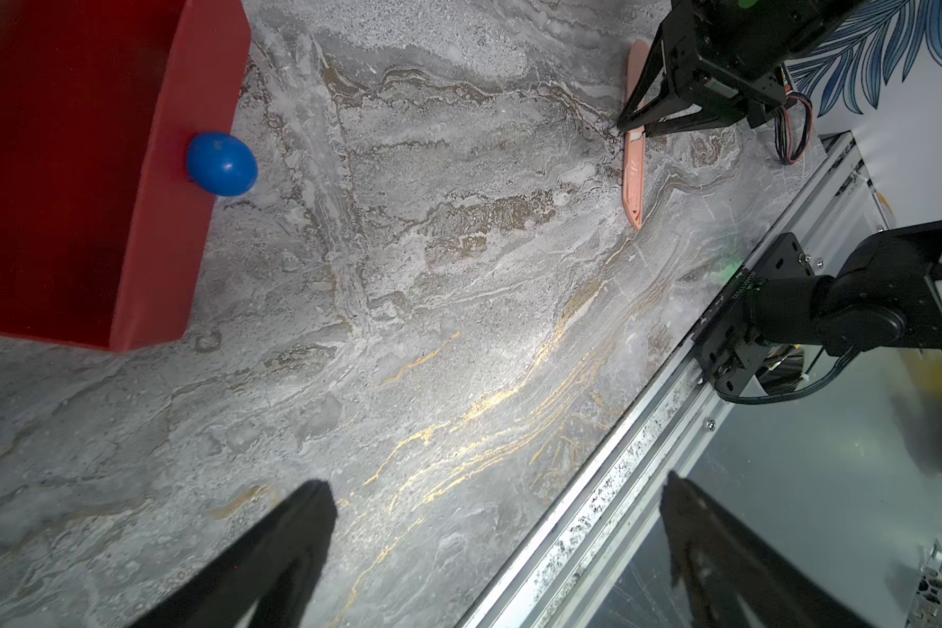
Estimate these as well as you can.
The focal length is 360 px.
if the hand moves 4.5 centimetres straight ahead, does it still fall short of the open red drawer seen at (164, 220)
yes
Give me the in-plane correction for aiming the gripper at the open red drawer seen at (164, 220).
15.8 centimetres to the left and 4.4 centimetres up
